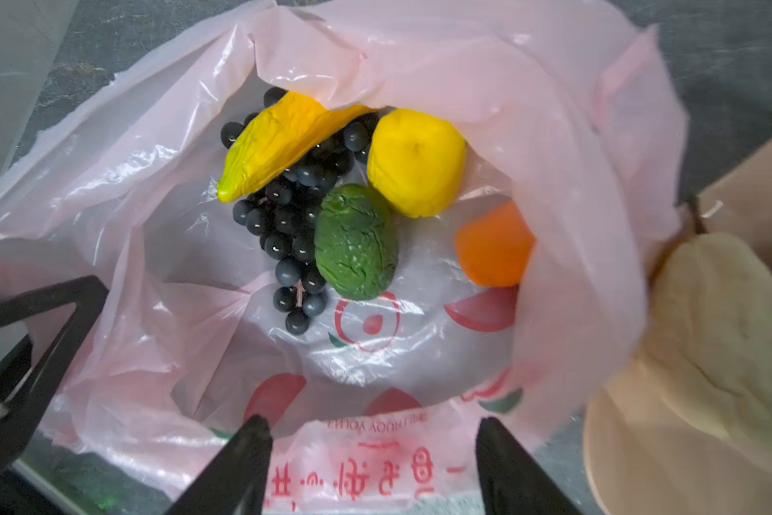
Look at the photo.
**Depth of the pale fruit seen at (737, 346) from the viewer?
A. 29 millimeters
B. 64 millimeters
C. 14 millimeters
D. 137 millimeters**
D.

**How far from the tips of my gripper is the avocado seen at (356, 249)?
A. 164 millimeters
B. 111 millimeters
C. 74 millimeters**
B.

**Of the grapes seen at (288, 219) and the banana seen at (275, 143), which is nearer to your fingertips?
A. the banana
B. the grapes**
A.

**What left-right and up-down translation of the end effector aligns it with the lemon seen at (415, 162), leaving depth alone?
A. 26 millimeters left, then 41 millimeters down
B. 26 millimeters right, then 41 millimeters up
C. 26 millimeters left, then 41 millimeters up
D. 26 millimeters right, then 41 millimeters down**
B.

**How far ahead along the tool axis is the bag seen at (432, 41) from the TCP?
A. 203 millimeters
B. 56 millimeters
C. 132 millimeters
D. 86 millimeters**
D.

**How far should I advance the hand so its fingertips are level with the orange seen at (493, 249)?
A. 115 millimeters
B. 72 millimeters**
A.

